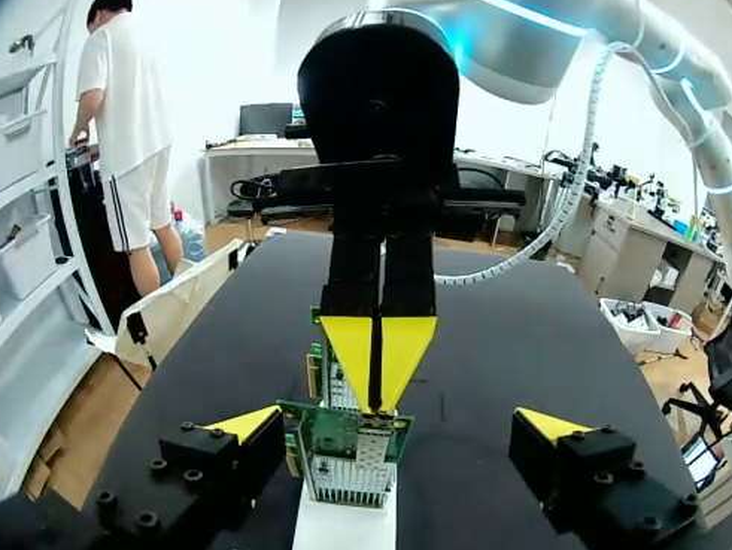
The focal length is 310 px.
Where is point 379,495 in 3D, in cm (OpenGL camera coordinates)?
(0.6, -15.1, -17.7)

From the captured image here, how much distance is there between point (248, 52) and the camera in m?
2.470

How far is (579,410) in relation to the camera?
0.291 metres

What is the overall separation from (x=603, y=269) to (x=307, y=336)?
6.349 feet

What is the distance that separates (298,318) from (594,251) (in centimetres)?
201.8

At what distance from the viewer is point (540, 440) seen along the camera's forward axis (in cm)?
7.1

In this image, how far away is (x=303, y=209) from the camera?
6.23 inches

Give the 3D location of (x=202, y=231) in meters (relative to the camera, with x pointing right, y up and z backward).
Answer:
(-1.037, 0.284, -1.778)

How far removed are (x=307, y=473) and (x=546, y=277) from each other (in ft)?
1.928

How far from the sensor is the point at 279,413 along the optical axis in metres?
0.102

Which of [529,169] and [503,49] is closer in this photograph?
[503,49]

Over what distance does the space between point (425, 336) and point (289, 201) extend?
96mm

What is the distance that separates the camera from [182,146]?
2071mm

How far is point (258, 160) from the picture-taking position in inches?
114.83

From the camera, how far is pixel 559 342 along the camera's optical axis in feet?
1.317

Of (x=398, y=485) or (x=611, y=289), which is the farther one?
(x=611, y=289)

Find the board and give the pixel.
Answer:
(346, 455)
